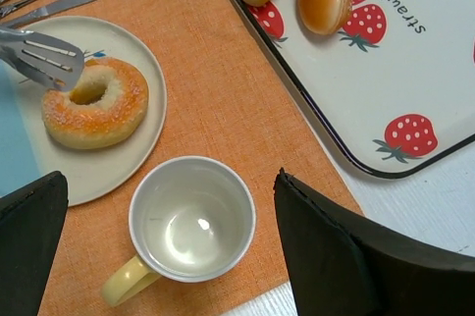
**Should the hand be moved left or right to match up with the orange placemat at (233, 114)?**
right

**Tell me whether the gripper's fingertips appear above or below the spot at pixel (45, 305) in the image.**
above

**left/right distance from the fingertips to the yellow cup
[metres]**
0.010 to the right

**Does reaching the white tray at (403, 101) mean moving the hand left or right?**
right

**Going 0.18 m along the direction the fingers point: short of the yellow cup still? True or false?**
false

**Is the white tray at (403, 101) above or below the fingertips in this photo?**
above

